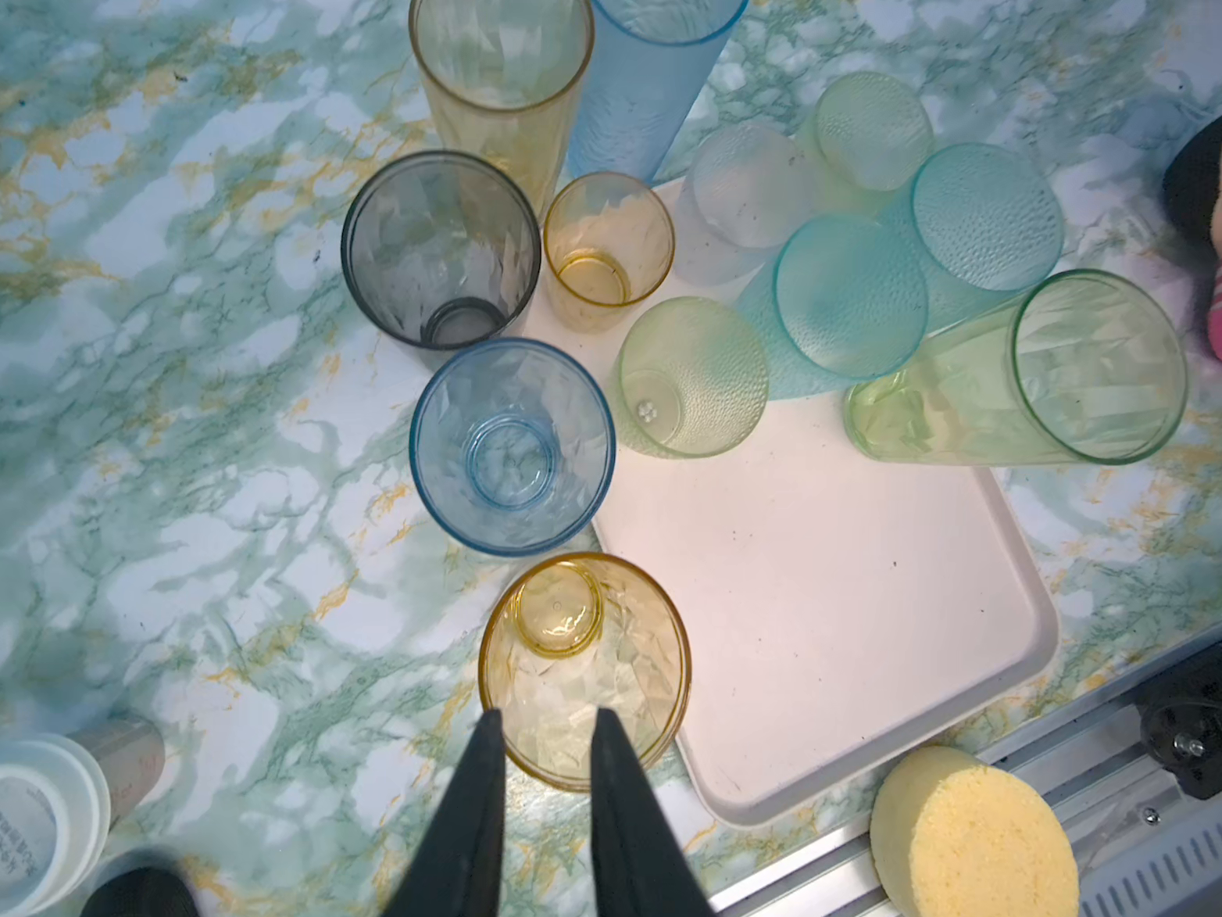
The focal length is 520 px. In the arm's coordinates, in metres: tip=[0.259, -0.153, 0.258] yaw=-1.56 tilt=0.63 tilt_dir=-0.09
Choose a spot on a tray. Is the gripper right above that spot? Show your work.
Tray: pixel (848, 574)
Where the gripper would land: (510, 587)
Offset right in the image ≈ 0.226 m
Offset up in the image ≈ 0.006 m
Image right, in the arm's axes = (cos(yaw), sin(yaw)) = (cos(-1.56), sin(-1.56)) = (0.011, -1.000)
Image up, in the arm's axes = (-sin(yaw), cos(yaw)) = (1.000, 0.011)
Move = offset right × image right + offset up × image up = 0.226 × (0.011, -1.000) + 0.006 × (1.000, 0.011) = (0.008, -0.226) m
New position = tip + move = (0.259, -0.153) + (0.008, -0.226) = (0.267, -0.379) m
Length of the move = √(0.008² + (-0.226)²) = 0.226 m
Lined up (within 0.02 m)? 0.226 ≥ 0.02, so no
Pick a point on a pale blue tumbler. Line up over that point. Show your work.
Pale blue tumbler: pixel (661, 41)
Where the gripper would land: (510, 587)
Offset right in the image ≈ 0.063 m
Offset up in the image ≈ 0.240 m
Image right, in the arm's axes = (cos(yaw), sin(yaw)) = (cos(-1.56), sin(-1.56)) = (0.011, -1.000)
Image up, in the arm's axes = (-sin(yaw), cos(yaw)) = (1.000, 0.011)
Move = offset right × image right + offset up × image up = 0.063 × (0.011, -1.000) + 0.240 × (1.000, 0.011) = (0.241, -0.060) m
New position = tip + move = (0.259, -0.153) + (0.241, -0.060) = (0.500, -0.213) m
Length of the move = √(0.241² + (-0.060)²) = 0.248 m
Already lined up (within 0.02 m)? 0.248 ≥ 0.02, so no
